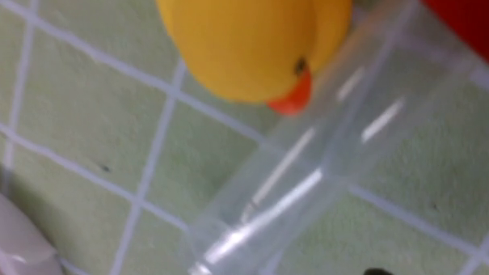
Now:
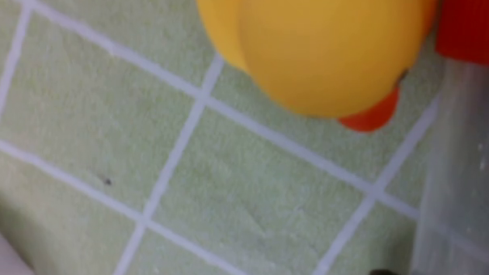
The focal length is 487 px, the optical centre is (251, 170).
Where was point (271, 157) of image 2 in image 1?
[234, 143]
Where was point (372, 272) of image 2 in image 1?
on the gripper
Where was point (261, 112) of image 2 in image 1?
[223, 104]
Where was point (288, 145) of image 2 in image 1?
[247, 132]
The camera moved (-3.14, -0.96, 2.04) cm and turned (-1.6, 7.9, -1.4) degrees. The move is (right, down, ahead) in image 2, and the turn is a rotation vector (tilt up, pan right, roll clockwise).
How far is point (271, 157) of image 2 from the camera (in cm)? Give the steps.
Same point in image 1: (234, 143)
Lens distortion: small
With the camera's turn undone = (234, 143) rotated by (1.6, -7.9, 1.4) degrees = (167, 128)
Shift in x = 167 - 271 = -104 px
Pixels from centre = 167 - 251 = -84 px
Depth = (focal length * move right - pixels from centre * move ahead) / shift = (487 * (-3.14) - (-84) * 2.04) / (-104) = (-1529.18 - (-171.36)) / (-104) = -1357.82 / (-104) = 13.1 cm
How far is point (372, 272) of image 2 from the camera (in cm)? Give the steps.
Same point in image 1: it moves with the camera, so can't triangulate
Estimated depth ≈ 11.1 cm
